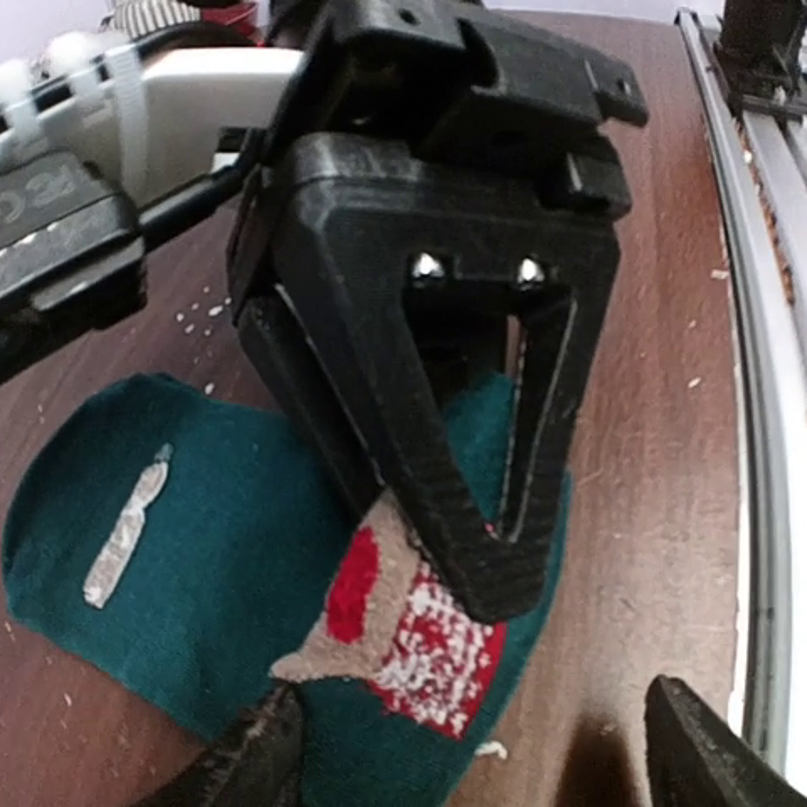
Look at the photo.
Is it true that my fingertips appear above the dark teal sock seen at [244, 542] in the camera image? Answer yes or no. no
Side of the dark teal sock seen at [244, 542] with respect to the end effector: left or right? left
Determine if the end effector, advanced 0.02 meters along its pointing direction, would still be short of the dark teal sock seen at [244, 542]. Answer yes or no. yes
